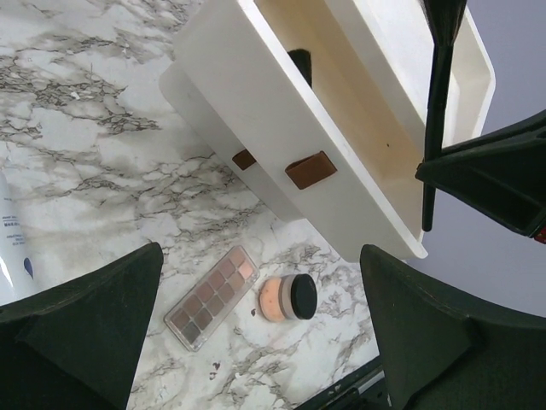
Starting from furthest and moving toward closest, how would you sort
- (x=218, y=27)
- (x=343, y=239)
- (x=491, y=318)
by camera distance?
(x=343, y=239), (x=218, y=27), (x=491, y=318)

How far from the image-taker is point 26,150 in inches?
11.83

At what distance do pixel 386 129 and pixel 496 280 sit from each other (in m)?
0.456

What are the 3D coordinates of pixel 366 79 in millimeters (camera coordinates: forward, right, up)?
(368, 100, 144)

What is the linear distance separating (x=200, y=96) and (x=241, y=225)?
6.73 inches

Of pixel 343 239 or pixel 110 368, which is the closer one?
pixel 110 368

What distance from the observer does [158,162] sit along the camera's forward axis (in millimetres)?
387

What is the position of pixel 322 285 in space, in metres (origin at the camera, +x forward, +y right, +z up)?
(0.541, 0.075, -0.124)

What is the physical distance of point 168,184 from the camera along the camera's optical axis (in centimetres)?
39.1

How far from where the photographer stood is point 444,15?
195mm

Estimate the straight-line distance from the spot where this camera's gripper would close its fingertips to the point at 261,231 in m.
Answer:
0.326

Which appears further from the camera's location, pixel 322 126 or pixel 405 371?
pixel 322 126

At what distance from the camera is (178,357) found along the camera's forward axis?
0.358 meters

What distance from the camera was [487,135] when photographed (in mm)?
233

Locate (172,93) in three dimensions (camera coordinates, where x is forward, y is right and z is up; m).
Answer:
(0.399, -0.124, 0.138)

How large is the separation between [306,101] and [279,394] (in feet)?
1.262

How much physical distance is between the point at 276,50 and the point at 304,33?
0.155 metres

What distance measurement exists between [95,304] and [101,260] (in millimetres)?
262

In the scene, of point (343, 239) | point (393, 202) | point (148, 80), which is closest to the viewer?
point (343, 239)

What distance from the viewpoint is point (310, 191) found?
0.921 ft

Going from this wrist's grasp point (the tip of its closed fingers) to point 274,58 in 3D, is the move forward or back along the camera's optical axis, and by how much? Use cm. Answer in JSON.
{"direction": "forward", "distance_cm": 6.0}

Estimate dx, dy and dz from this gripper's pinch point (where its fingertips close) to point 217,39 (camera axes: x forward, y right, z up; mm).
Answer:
(70, -31, 130)

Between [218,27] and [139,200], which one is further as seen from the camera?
[139,200]

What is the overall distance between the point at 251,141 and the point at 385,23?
0.557 ft

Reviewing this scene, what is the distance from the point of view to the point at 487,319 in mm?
65

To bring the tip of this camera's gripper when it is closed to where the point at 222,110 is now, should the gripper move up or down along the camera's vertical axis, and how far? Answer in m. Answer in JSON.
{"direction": "up", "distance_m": 0.096}

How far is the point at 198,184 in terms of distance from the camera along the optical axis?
1.374 feet
